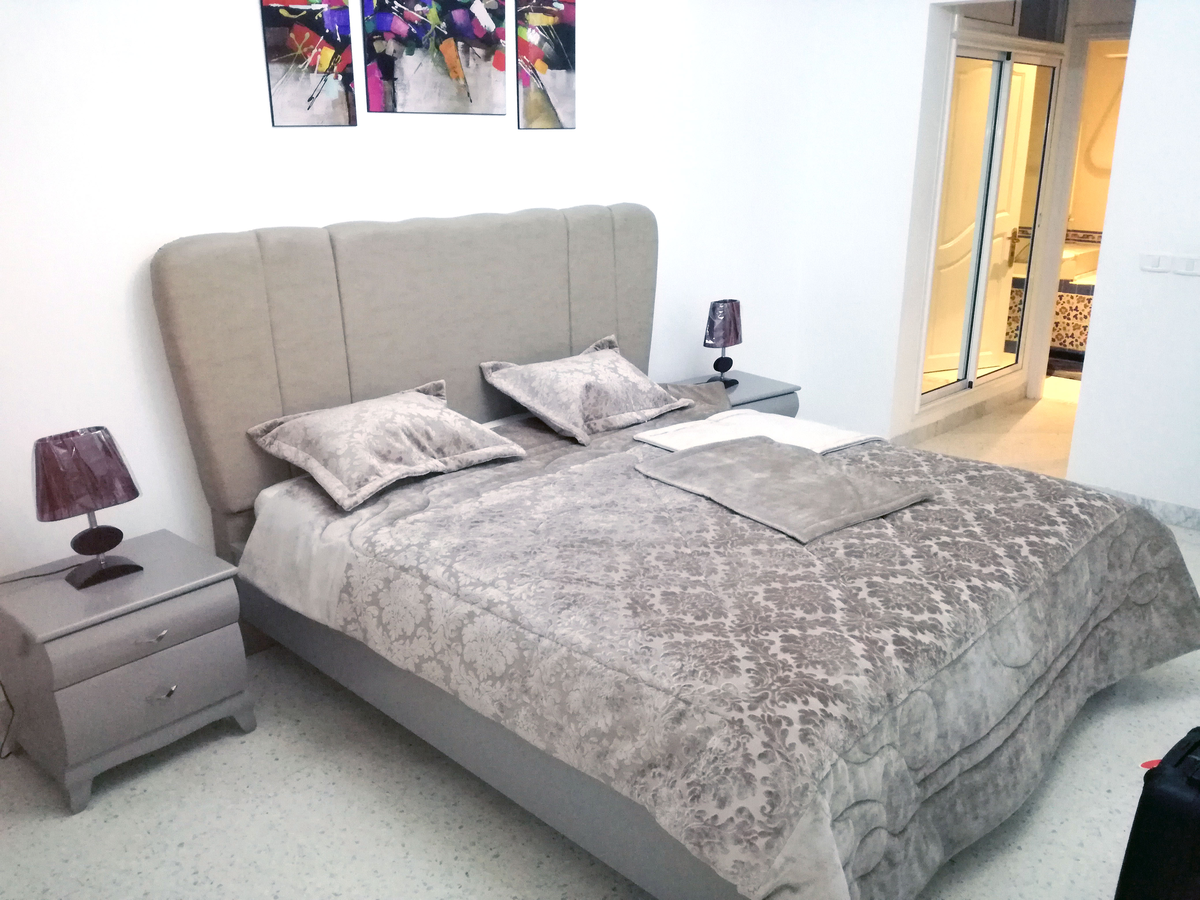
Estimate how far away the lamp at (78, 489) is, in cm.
246.5
